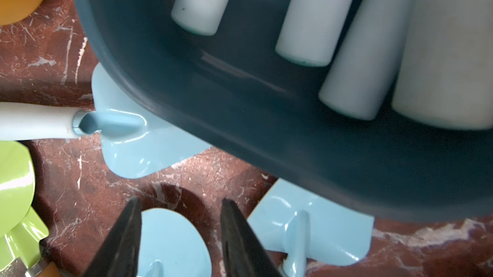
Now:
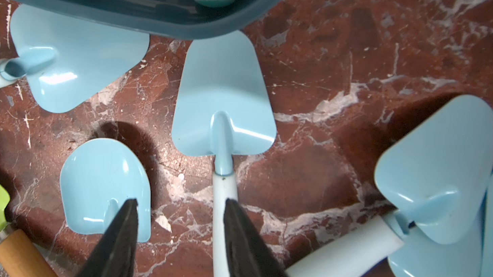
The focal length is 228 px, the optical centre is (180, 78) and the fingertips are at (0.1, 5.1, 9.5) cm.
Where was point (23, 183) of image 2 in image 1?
[63, 219]
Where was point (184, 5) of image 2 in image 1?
[298, 94]
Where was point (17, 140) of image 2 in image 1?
[66, 177]
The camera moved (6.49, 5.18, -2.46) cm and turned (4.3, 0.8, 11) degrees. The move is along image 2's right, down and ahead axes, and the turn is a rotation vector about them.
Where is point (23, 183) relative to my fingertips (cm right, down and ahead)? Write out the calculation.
Match in image 1: (63, 219)
Lens distortion: small
With the camera's turn undone = (63, 219) rotated by (-4.3, -0.8, -11) degrees = (85, 267)
Disparity in y = 267 − 183 = 84 px
Pixels from centre = 267 − 78 = 189 px
Depth = (focal length × move down − pixels from centre × move ahead) ÷ disparity = (228 × 5.18 − 189 × (-2.46)) ÷ 84 = (1181.04 − (-464.94)) ÷ 84 = 1645.98 ÷ 84 = 19.6 cm
Right of the camera ≈ -13.6 cm
Down from the camera ≈ 8.4 cm
Offset = (right, down, depth) − fingertips = (-13.6, 8.4, 19.6) − (0.1, 5.1, 9.5) = (-13.7, 3.3, 10.1) cm
Would the fingertips close on that exact spot? no
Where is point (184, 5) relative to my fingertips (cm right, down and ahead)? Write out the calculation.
Match in image 1: (298, 94)
Lens distortion: small
With the camera's turn undone = (298, 94) rotated by (-4.3, -0.8, -11) degrees = (297, 88)
Disparity in x = 297 − 184 = 113 px
Pixels from centre = 297 − 180 = 117 px
Depth = (focal length × move right − pixels from centre × move ahead) ÷ disparity = (228 × 6.49 − 117 × (-2.46)) ÷ 113 = (1479.72 − (-287.82)) ÷ 113 = 1767.54 ÷ 113 = 15.6 cm
Right of the camera ≈ 0.3 cm
Down from the camera ≈ -4.7 cm
Offset = (right, down, depth) − fingertips = (0.3, -4.7, 15.6) − (0.1, 5.1, 9.5) = (0.2, -9.8, 6.1) cm
Would the fingertips close on that exact spot? no
